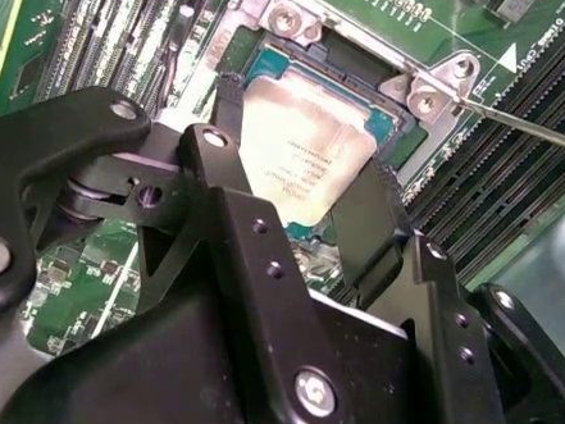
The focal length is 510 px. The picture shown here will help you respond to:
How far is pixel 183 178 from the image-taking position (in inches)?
4.03

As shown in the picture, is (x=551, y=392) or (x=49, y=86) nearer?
(x=551, y=392)

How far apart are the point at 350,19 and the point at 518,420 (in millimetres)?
102

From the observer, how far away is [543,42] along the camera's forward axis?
0.460 feet

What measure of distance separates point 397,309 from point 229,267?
43 mm

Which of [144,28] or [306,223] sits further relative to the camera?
[306,223]

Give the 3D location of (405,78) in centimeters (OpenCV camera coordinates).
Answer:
(3.5, -3.8, 14.4)

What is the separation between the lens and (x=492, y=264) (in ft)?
0.604

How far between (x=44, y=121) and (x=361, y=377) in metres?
0.068

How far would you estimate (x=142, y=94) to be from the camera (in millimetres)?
148

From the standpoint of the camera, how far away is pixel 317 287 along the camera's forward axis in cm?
19.4

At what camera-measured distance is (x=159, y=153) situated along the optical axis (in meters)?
0.106

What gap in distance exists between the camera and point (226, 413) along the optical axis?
62 millimetres

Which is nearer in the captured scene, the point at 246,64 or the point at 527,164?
the point at 246,64

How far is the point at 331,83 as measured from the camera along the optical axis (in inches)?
5.63

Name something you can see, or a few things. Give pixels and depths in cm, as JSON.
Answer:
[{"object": "cpu", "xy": [302, 149], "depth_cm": 14.9}]

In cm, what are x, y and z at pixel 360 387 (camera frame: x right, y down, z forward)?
(1.1, 2.6, 7.7)

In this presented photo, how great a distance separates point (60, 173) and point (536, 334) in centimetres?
9.8
